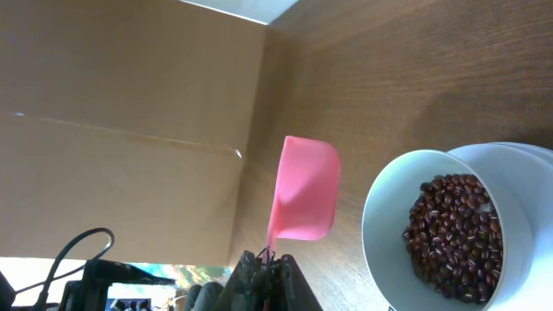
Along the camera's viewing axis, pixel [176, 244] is 96.6 cm out.
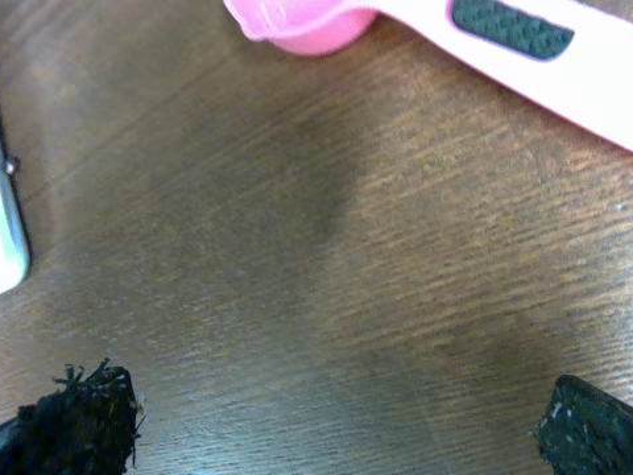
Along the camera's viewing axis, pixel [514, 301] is 10.3 cm out.
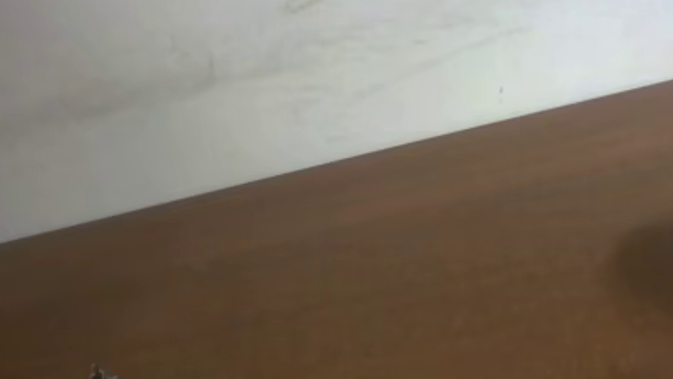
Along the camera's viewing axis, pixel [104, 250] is 59.3 cm out.
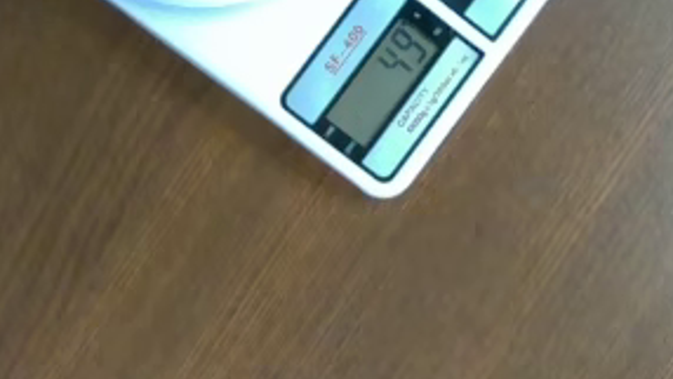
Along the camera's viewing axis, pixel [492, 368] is 31.7 cm out.
